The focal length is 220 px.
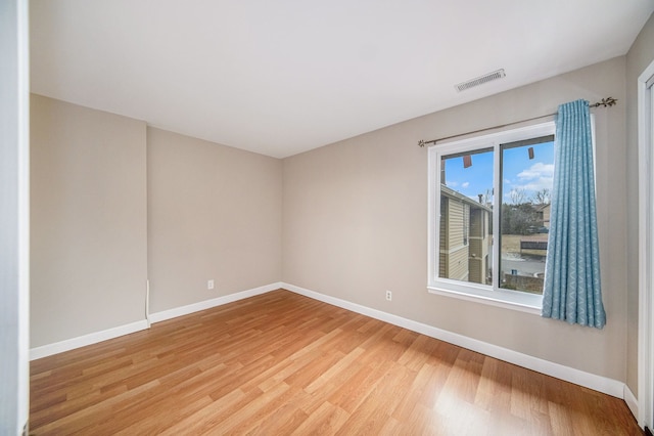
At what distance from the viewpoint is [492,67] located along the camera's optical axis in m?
1.85

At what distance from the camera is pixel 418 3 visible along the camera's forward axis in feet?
4.29

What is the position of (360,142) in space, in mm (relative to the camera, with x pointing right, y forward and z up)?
(491, 3305, 1109)

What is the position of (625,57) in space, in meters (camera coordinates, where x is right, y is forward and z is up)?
(2.26, 1.69, 1.21)

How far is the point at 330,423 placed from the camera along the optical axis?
1.50 meters

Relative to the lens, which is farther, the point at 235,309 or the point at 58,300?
the point at 235,309

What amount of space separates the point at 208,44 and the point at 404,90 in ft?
5.60

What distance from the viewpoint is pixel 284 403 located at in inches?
65.1

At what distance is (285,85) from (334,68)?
509mm

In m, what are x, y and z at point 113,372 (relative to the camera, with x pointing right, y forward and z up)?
(-1.90, 1.99, -1.37)

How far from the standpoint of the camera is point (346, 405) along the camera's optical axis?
5.39 ft

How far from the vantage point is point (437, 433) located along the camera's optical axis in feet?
4.71

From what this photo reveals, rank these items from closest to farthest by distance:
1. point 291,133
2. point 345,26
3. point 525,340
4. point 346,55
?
point 345,26, point 346,55, point 525,340, point 291,133

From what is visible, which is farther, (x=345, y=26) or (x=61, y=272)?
(x=61, y=272)

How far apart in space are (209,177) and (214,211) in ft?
1.73

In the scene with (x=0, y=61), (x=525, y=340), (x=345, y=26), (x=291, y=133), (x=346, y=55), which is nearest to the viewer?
(x=0, y=61)

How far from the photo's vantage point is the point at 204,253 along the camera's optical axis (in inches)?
135

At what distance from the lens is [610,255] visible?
67.5 inches

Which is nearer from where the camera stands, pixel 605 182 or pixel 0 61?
pixel 0 61

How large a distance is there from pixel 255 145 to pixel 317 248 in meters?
2.01

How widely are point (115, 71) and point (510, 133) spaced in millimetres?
3602

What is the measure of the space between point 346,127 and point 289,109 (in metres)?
0.87

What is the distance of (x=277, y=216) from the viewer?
4.46 meters
